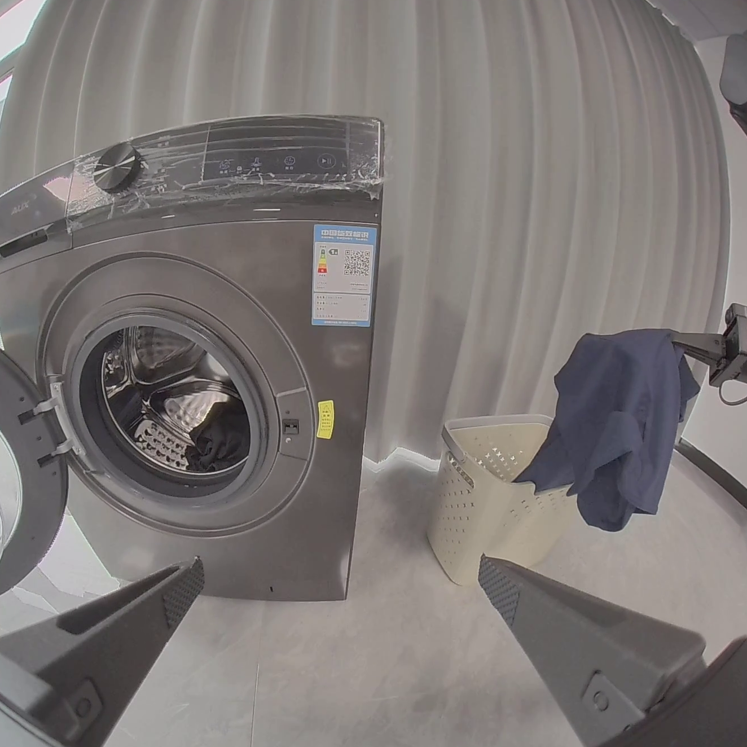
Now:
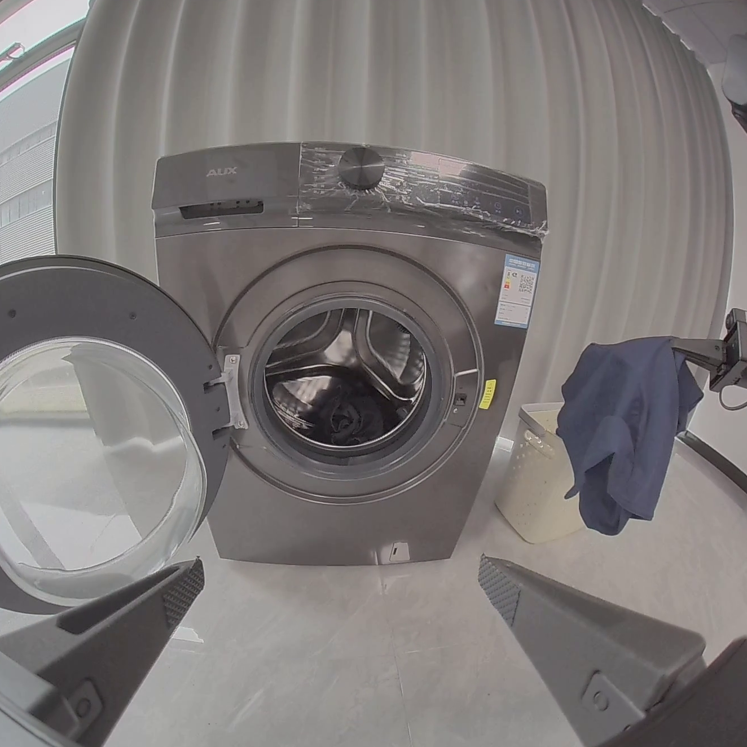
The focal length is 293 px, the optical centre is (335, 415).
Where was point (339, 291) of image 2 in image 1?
[119, 309]
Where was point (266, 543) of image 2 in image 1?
[142, 567]
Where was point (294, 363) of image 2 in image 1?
[175, 379]
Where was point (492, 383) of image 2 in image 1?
[328, 405]
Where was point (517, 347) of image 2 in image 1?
[363, 353]
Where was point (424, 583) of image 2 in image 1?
[312, 625]
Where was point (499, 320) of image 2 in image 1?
[317, 319]
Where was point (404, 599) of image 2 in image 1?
[282, 642]
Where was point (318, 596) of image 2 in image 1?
[194, 626]
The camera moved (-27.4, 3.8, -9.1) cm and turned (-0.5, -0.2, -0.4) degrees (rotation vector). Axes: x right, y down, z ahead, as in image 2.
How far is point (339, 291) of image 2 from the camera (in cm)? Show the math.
Same point in image 1: (119, 309)
Lens distortion: too large to triangulate
Depth ≈ 40.2 cm
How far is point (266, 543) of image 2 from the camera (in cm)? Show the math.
Same point in image 1: (142, 567)
Lens distortion: too large to triangulate
Depth ≈ 63.3 cm
